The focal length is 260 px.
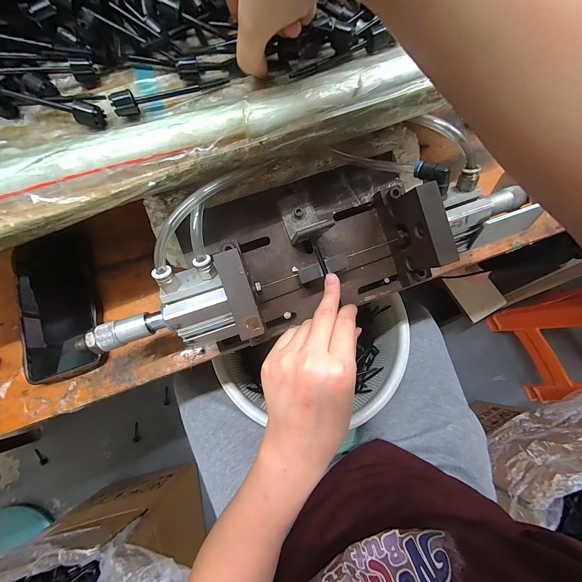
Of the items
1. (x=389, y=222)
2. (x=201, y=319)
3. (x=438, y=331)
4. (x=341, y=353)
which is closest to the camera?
(x=341, y=353)

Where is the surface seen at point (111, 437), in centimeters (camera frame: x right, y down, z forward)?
(-62.3, 50.8, 88.6)

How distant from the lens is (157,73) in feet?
0.685

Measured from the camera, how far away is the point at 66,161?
0.551 ft

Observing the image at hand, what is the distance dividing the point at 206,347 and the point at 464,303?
0.888 m

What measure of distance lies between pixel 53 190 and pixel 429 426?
1.623 feet

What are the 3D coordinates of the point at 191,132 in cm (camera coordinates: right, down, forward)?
(-6.8, -10.8, 17.4)

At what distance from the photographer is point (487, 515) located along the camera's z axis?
281 millimetres

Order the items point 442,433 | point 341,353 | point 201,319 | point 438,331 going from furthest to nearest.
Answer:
point 438,331 > point 442,433 > point 201,319 > point 341,353

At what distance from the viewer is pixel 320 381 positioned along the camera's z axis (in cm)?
16.5

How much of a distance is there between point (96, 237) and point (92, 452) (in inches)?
36.77

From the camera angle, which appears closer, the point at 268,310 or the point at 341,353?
the point at 341,353

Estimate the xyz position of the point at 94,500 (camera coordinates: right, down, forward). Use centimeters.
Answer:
(-55.8, 59.3, 72.5)

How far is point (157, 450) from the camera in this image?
930mm

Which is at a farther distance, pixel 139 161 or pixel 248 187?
pixel 248 187

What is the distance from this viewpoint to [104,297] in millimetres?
299

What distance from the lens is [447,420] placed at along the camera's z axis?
1.223ft

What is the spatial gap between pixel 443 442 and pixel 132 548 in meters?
0.570

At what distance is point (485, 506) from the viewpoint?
0.977 feet

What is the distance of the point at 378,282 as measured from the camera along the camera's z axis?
28.4 cm

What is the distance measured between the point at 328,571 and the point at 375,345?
14.97 inches

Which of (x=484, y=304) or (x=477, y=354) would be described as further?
(x=477, y=354)

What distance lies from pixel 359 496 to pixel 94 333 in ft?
1.137
